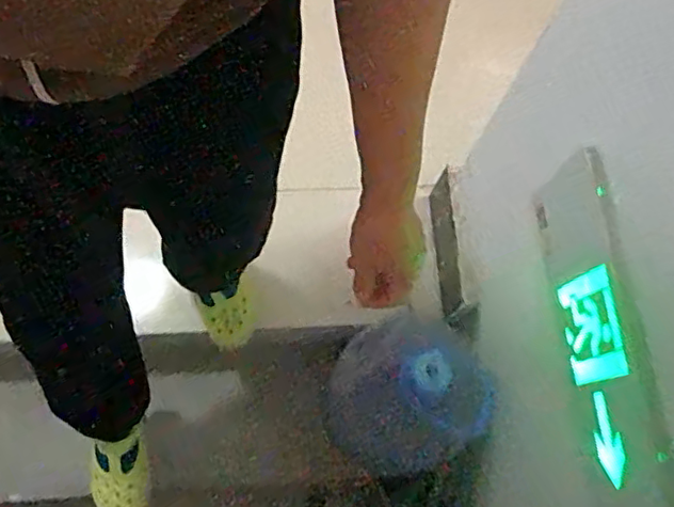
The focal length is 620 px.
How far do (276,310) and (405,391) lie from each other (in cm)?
28.6

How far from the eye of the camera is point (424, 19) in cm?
37.1

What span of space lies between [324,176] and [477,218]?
30.2cm

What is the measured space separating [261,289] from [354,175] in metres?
0.291

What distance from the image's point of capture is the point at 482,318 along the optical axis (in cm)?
106.2

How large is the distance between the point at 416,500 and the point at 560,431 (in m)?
0.337

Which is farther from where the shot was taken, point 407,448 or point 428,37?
point 407,448

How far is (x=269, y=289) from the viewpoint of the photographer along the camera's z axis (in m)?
1.222

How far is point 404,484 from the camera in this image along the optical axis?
3.881 ft

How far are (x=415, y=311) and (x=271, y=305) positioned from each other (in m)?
0.277

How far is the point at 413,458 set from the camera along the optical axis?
1.178m

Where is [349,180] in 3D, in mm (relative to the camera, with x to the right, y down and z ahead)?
(24, -136, 1153)

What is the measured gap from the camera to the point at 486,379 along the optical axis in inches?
42.19

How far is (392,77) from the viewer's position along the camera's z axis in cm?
40.6

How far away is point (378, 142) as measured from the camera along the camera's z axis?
17.42 inches

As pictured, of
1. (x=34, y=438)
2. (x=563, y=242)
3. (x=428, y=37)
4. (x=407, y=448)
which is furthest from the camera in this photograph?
(x=34, y=438)

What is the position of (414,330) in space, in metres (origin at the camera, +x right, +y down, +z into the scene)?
(0.143, 0.139, 1.168)

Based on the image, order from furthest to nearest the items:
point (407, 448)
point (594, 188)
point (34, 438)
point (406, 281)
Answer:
point (34, 438) > point (407, 448) > point (594, 188) > point (406, 281)

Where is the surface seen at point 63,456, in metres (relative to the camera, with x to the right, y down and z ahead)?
(-0.601, 0.444, 1.374)

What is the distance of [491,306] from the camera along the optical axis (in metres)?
1.044

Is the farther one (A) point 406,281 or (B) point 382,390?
(B) point 382,390

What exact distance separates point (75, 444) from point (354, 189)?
0.854 meters

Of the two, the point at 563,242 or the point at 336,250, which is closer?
the point at 563,242
